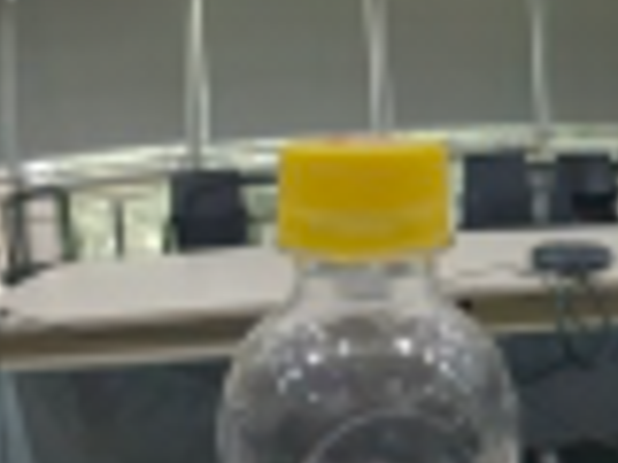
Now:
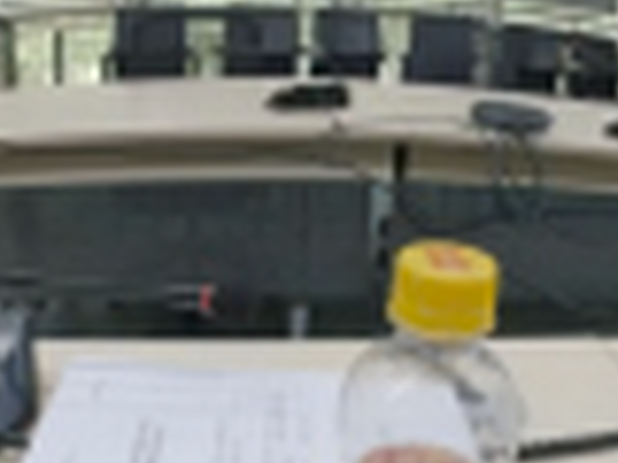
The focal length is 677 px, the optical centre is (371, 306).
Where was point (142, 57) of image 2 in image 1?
[201, 224]
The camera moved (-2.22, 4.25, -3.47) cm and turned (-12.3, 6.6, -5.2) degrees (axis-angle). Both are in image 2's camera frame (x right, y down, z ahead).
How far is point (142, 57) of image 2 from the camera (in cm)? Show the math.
In image 1: (201, 224)
Lens distortion: too large to triangulate
Depth by eye ≈ 388.6 cm
